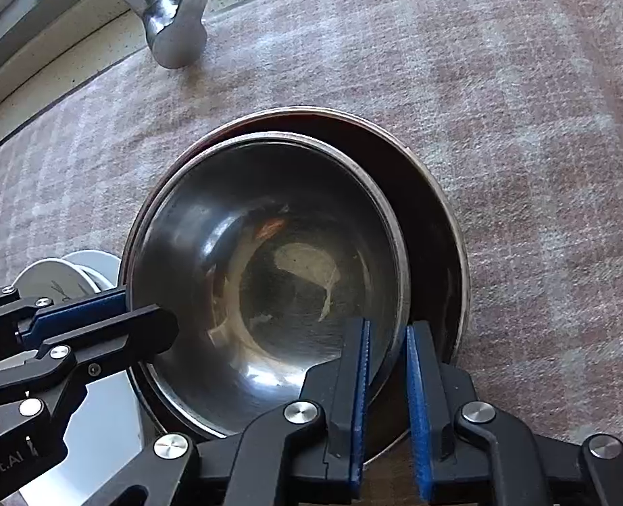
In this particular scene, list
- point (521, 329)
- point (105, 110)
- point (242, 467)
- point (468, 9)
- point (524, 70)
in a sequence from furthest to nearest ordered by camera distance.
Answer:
point (105, 110), point (468, 9), point (524, 70), point (521, 329), point (242, 467)

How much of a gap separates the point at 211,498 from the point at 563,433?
16.4cm

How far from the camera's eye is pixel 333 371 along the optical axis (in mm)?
100

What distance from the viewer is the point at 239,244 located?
184 mm

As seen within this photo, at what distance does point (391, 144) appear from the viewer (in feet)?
0.467

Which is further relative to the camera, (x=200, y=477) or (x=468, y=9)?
(x=468, y=9)

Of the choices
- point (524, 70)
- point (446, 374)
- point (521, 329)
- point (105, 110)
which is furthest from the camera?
point (105, 110)

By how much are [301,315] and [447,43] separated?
17.8cm

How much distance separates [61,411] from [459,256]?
0.132 metres

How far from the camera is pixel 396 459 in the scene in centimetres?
18.4

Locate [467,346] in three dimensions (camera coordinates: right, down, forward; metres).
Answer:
(0.072, 0.045, 0.183)

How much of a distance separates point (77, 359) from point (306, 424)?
3.48 inches

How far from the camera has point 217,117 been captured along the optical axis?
0.875 ft

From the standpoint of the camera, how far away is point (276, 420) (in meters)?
0.079

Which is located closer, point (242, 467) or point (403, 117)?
point (242, 467)

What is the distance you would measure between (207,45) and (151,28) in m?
0.049

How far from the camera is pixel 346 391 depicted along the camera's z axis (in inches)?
3.48

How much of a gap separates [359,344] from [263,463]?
0.047m

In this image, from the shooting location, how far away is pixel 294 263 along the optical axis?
0.179m

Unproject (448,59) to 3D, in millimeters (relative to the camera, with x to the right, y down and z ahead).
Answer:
(77, -113, 215)

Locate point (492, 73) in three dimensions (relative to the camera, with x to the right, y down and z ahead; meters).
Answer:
(0.100, -0.101, 0.203)

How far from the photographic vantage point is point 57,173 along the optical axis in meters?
0.325

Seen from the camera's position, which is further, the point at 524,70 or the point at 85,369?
the point at 524,70
